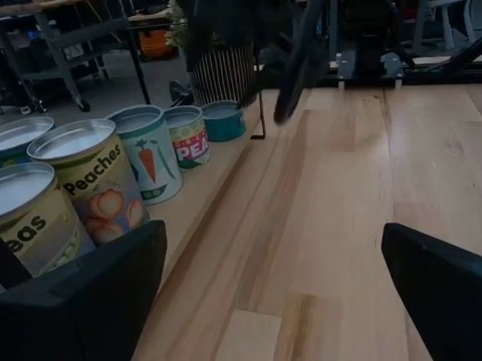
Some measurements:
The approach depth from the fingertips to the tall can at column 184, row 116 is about 29.2 cm.
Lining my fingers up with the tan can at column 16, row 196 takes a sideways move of 15.3 cm to the left.
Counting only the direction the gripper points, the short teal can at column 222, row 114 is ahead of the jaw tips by 34.6 cm.
